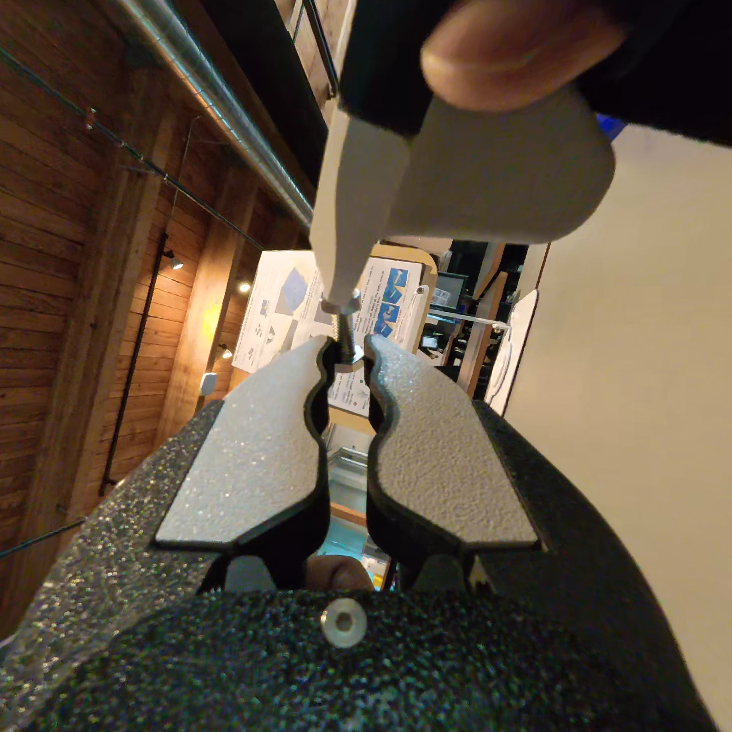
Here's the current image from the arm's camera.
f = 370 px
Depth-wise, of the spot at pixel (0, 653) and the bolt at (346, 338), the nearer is the bolt at (346, 338).
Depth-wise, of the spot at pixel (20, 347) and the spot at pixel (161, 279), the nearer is the spot at pixel (20, 347).
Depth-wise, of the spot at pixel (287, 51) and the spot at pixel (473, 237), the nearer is the spot at pixel (473, 237).
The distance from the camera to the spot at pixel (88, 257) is 2.57 m.
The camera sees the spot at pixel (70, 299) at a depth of 2.56 m.
